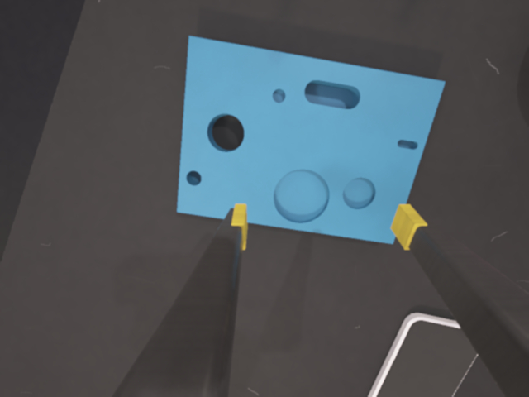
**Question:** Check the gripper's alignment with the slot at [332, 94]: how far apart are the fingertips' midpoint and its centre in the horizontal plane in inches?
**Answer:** 2.5

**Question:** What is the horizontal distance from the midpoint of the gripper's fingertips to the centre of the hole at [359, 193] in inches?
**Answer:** 1.7

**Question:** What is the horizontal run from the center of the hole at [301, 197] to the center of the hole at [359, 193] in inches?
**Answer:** 1.7

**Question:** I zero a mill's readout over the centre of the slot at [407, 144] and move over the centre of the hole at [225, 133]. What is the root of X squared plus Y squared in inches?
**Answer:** 4.9

